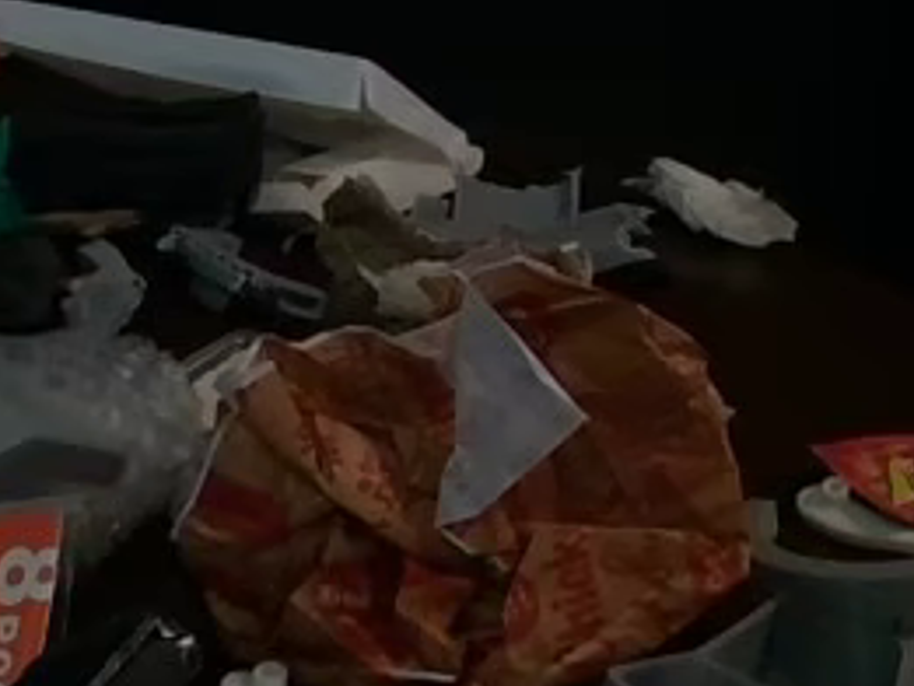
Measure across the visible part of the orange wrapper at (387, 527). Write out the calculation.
True size ≈ 13.4 cm
Endpoints: (203, 591), (727, 411)
Apparent size = √((727 − 203)² + (591 − 411)²) = 554 px
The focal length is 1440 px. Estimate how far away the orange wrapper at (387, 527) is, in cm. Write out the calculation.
Distance from the camera = focal length × true size ÷ apparent size = 1440 × 13.4 ÷ 554 = 34.8 cm
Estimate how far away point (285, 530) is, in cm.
33.1
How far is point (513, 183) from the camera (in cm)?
65.6
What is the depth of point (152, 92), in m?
0.59
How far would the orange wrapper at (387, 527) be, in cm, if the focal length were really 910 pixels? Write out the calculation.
Distance from the camera = focal length × true size ÷ apparent size = 910 × 13.4 ÷ 554 = 22.0 cm
